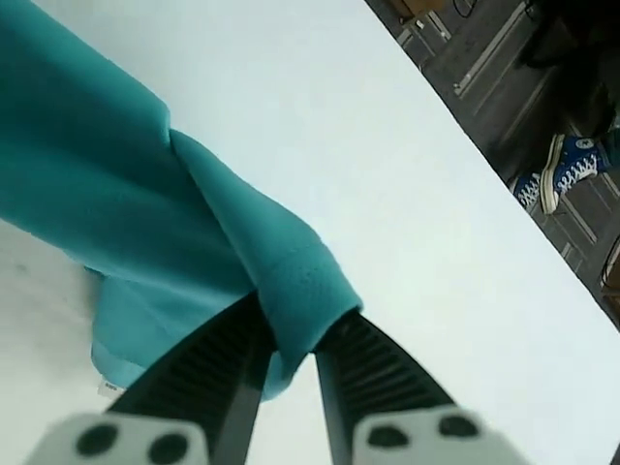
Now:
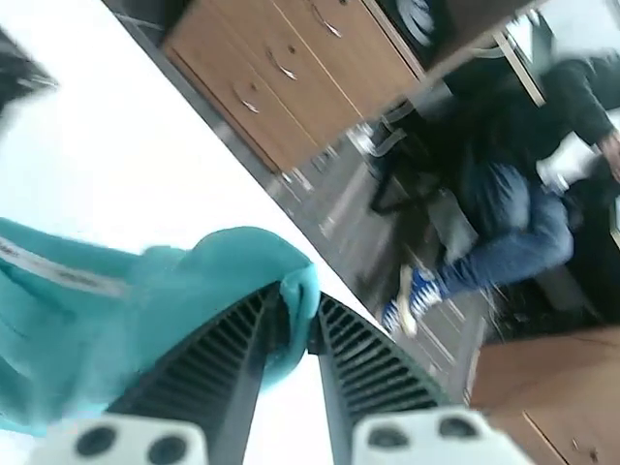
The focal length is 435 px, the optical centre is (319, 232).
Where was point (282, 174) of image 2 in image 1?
[415, 21]
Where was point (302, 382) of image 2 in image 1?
[421, 275]
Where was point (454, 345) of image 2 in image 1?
[602, 227]
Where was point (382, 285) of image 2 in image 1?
[520, 155]
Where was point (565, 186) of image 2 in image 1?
out of view
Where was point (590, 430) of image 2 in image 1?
out of view
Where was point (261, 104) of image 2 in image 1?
out of view
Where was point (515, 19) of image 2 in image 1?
out of view
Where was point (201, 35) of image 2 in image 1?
out of view
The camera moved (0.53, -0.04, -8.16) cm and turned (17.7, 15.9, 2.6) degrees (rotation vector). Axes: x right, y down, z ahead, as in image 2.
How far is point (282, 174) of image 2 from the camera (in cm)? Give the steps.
Same point in image 1: (415, 21)
Lens distortion: small
Without the rotation = (415, 21) rotated by (-17.7, -15.9, -2.6) degrees = (283, 171)
Shift in y = 171 − 174 = -3 px, too small to triangulate
Depth by eye ≈ 151.8 cm
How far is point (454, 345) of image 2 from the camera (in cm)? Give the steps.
Same point in image 1: (602, 227)
Lens distortion: small
Without the rotation = (602, 227) rotated by (-17.7, -15.9, -2.6) degrees = (462, 348)
Shift in x = 462 − 454 = 8 px, too small to triangulate
Depth by eye ≈ 200.5 cm
